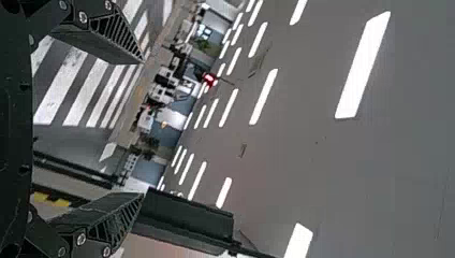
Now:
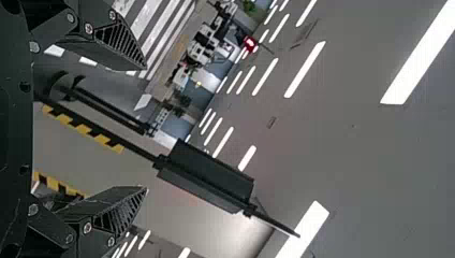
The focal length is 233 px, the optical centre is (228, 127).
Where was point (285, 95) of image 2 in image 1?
[251, 122]
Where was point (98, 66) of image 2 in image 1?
[54, 122]
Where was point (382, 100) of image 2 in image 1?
[336, 115]
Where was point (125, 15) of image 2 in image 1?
[77, 70]
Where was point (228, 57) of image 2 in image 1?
[190, 93]
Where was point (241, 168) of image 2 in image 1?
[220, 204]
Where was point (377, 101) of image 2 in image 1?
[331, 116]
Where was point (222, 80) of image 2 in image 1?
[188, 116]
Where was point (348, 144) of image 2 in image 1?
[316, 161]
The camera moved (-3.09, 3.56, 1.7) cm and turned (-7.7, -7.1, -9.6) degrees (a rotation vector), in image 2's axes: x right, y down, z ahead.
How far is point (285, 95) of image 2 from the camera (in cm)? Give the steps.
Same point in image 1: (251, 122)
Lens distortion: small
With the camera's turn undone = (251, 122) rotated by (7.7, 7.1, 9.6) degrees = (284, 97)
Parallax in y = 97 - 95 = 2 px, too small to triangulate
Estimated depth ≈ 446.3 cm
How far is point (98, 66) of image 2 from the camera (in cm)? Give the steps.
Same point in image 1: (54, 122)
Lens distortion: small
With the camera's turn undone = (54, 122) rotated by (7.7, 7.1, 9.6) degrees = (98, 67)
Parallax in y = 67 - 66 = 1 px, too small to triangulate
Estimated depth ≈ 264.2 cm
